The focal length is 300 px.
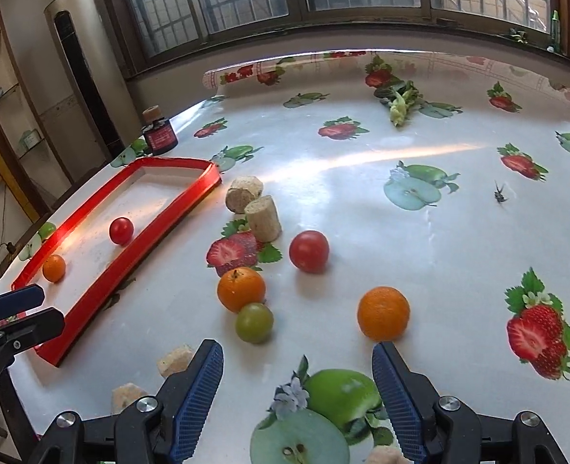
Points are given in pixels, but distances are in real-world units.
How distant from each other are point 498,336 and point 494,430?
13.4cm

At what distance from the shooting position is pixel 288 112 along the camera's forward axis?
53.0cm

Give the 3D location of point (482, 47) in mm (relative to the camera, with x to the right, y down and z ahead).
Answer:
(788, -797, 850)

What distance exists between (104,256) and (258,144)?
270 millimetres

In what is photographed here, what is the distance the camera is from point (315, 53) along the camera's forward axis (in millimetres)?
541

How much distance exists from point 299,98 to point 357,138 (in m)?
0.257

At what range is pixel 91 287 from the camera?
23.8 centimetres

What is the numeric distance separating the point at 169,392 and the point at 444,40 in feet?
4.589

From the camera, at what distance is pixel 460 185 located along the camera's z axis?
28.0 cm

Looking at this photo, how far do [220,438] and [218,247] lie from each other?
0.175m

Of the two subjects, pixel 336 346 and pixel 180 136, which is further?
pixel 180 136

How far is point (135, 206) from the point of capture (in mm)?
386

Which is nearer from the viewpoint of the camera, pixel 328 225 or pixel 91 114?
pixel 328 225

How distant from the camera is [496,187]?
0.267 metres

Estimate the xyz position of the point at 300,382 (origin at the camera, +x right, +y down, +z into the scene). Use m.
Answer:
(0.009, 0.094, 0.170)

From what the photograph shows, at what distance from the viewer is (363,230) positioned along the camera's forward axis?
25.8 centimetres

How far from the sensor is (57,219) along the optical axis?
425mm

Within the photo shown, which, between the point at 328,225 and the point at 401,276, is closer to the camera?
the point at 401,276

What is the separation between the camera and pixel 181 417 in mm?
67

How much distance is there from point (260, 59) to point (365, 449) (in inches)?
65.42

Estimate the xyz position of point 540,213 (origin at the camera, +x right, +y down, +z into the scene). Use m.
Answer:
(0.265, -0.030, 0.226)

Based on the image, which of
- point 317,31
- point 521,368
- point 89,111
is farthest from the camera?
point 89,111

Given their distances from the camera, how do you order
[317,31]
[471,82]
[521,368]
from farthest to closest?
[317,31] > [471,82] > [521,368]
